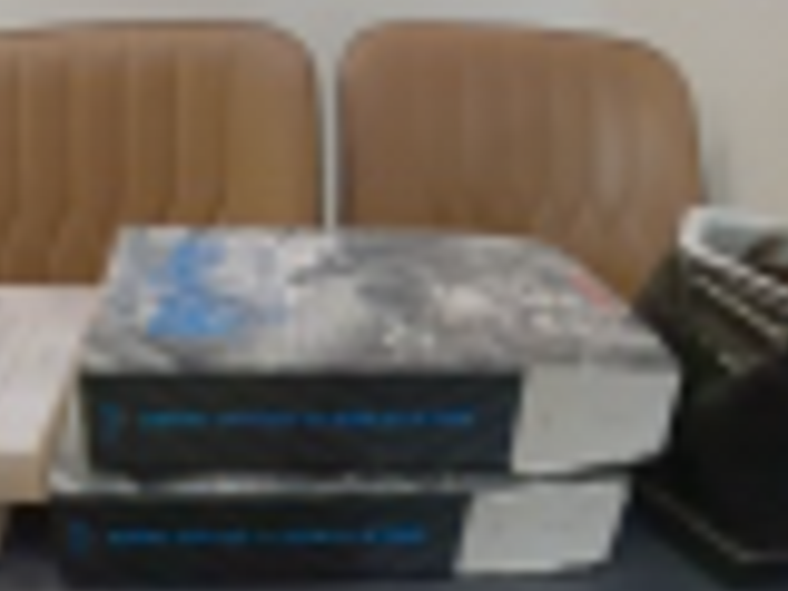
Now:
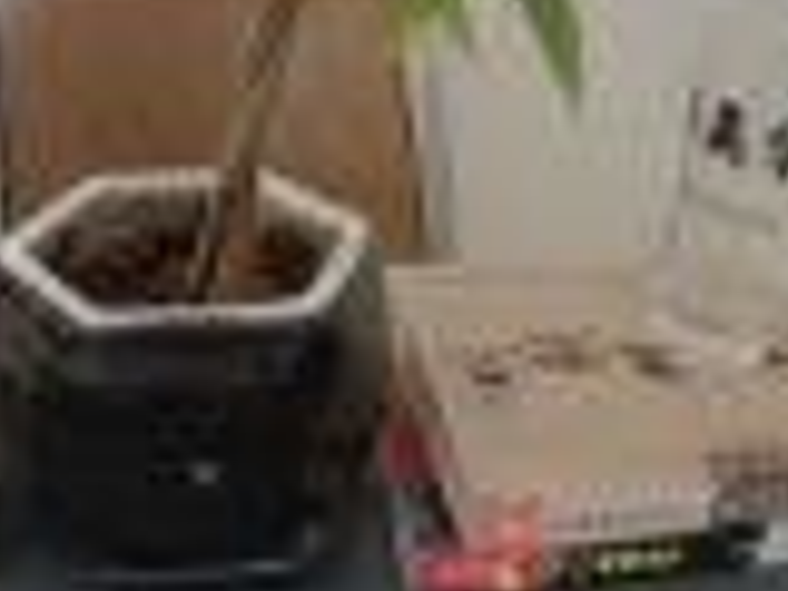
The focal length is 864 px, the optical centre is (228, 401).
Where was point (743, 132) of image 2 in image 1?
out of view
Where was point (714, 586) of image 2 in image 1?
out of view
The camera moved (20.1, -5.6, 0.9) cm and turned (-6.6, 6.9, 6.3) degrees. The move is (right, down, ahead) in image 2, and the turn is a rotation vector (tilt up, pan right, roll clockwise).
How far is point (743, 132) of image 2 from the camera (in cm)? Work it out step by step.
Match in image 1: out of view, so can't triangulate
Depth by eye ≈ 26.7 cm
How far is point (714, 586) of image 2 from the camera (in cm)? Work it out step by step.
Match in image 1: out of view, so can't triangulate
Depth by eye ≈ 29.4 cm
